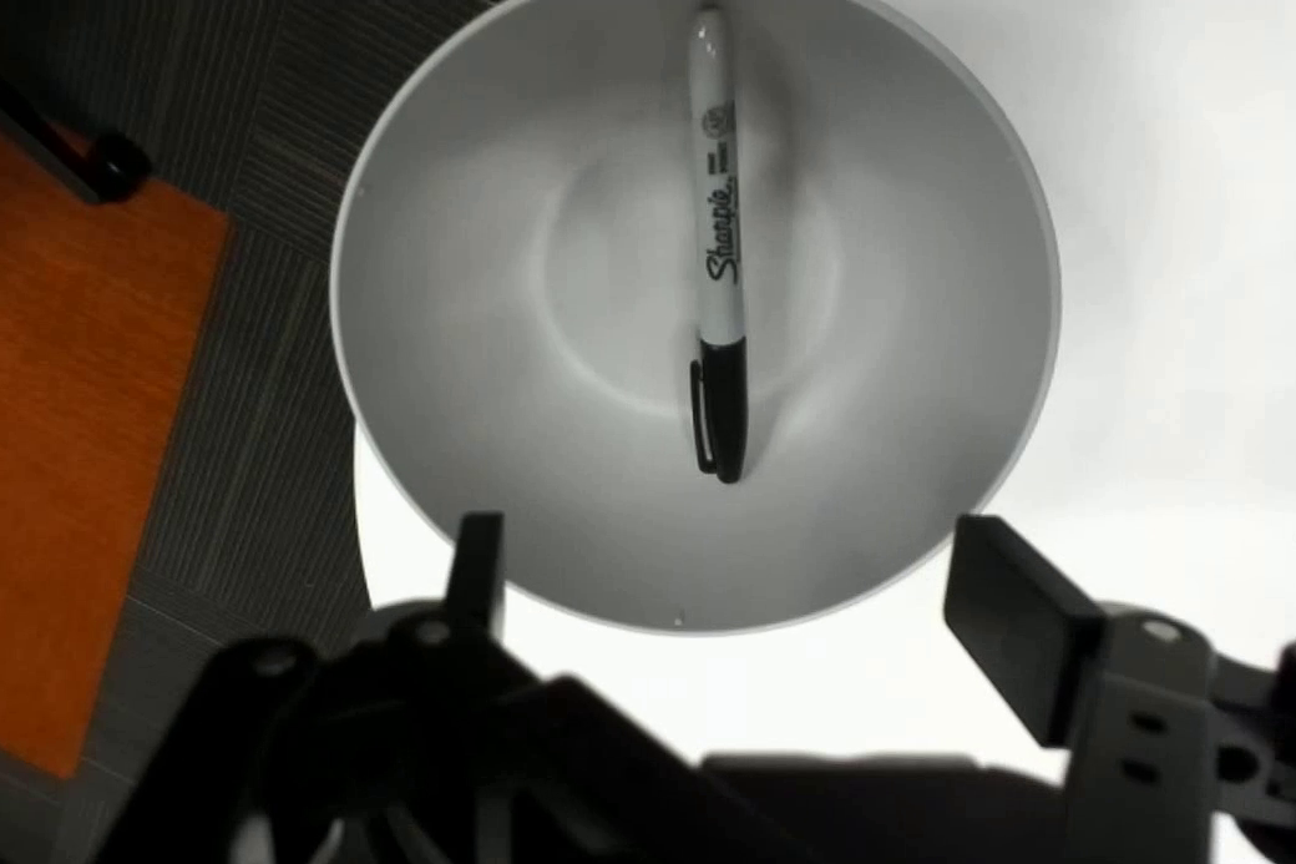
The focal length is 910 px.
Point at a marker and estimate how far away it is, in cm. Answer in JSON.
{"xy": [724, 293], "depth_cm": 24.9}
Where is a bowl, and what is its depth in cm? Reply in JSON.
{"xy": [446, 312], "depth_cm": 26.4}
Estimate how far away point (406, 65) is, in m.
0.990
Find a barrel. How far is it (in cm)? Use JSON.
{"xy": [713, 150], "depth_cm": 23.0}
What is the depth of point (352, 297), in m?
0.233
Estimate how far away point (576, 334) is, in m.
0.288
